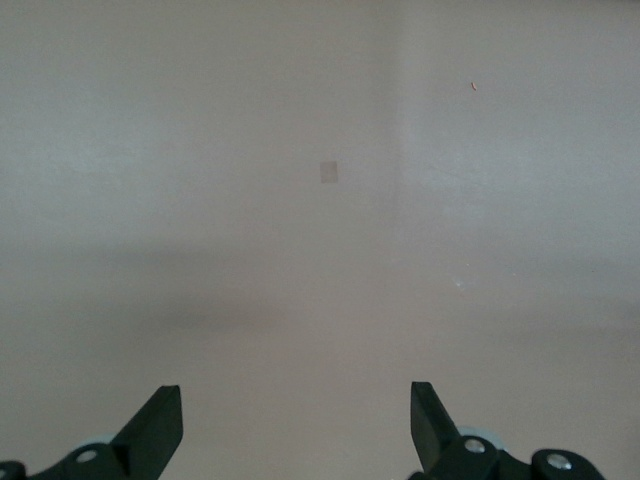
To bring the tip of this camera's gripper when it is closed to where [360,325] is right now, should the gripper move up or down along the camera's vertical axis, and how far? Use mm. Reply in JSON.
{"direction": "down", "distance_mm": 56}

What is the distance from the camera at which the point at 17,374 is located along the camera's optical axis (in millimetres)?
567

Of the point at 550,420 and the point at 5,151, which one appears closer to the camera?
the point at 5,151

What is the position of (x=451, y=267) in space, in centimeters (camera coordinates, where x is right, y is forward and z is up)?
(18.5, 55.9, -3.3)

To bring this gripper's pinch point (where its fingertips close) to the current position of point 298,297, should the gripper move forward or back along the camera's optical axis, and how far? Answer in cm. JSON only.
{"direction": "forward", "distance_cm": 39.6}

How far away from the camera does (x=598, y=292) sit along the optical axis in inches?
22.28

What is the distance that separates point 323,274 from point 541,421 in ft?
1.328

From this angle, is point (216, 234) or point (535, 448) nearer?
point (216, 234)

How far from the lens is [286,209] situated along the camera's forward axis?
0.546 metres

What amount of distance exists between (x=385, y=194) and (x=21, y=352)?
0.577m

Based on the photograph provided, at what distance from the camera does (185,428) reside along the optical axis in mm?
581

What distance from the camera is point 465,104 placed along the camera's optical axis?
0.533 metres

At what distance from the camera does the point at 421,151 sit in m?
0.539

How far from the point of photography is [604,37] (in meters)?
0.526

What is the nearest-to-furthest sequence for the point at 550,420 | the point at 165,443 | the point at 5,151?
1. the point at 165,443
2. the point at 5,151
3. the point at 550,420

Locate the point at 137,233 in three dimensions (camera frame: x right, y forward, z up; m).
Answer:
(-0.263, 0.547, 0.015)

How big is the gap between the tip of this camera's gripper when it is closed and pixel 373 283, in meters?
0.404

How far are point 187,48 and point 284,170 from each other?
8.18 inches

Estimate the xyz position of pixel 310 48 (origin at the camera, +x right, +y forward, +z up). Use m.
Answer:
(-0.017, 0.521, 0.265)

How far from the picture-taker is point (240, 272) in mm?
556

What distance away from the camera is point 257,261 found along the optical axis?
0.554 meters

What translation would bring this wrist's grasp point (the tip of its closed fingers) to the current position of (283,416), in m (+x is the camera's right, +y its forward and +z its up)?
(-0.049, 0.417, -0.197)

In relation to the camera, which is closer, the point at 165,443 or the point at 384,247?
the point at 165,443

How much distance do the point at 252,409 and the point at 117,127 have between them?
448mm

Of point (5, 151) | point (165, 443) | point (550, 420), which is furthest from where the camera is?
point (550, 420)

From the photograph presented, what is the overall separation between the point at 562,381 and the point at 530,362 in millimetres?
59

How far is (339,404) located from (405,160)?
0.371 metres
